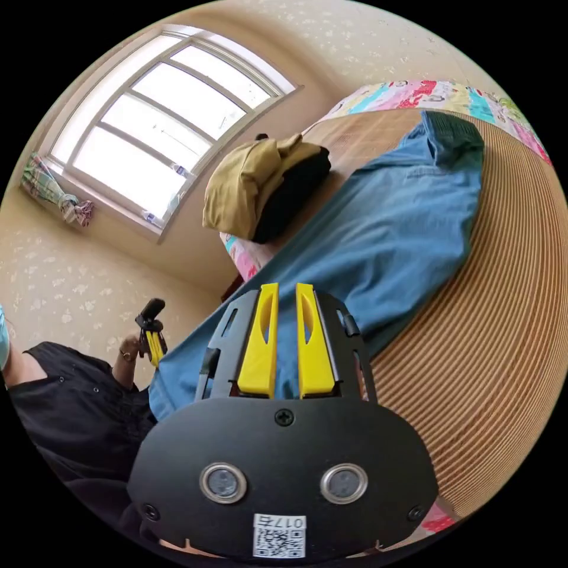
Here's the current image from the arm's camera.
So how far away from us is pixel (157, 202) in this picture? Measure in centimetres.
Answer: 108.5
Need depth of pixel (170, 187) from the camera. Measure in centimetres.
Answer: 107.8
What distance separates pixel (169, 274) from the camera? Measure in centimetres.
Answer: 137.6
How much more distant than pixel (295, 245) is pixel (178, 244)? Measure in centimetres.
Answer: 93.6
What's the z-distance of pixel (361, 299) from the camera? Measure in centimetres.
Answer: 21.0
